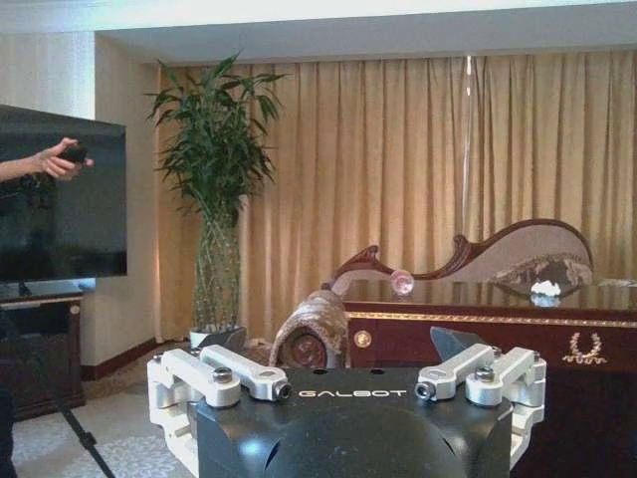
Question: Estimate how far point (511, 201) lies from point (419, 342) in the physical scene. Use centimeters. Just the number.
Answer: 243

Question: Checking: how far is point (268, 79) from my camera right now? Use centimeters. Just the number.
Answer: 261

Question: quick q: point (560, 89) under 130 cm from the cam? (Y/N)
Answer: N

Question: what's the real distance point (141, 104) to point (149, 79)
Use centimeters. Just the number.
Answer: 26

